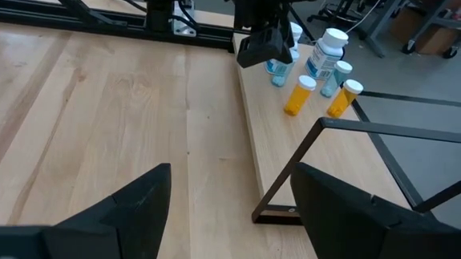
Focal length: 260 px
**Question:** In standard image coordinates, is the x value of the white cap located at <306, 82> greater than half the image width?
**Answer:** yes

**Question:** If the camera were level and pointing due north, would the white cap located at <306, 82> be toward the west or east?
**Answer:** east

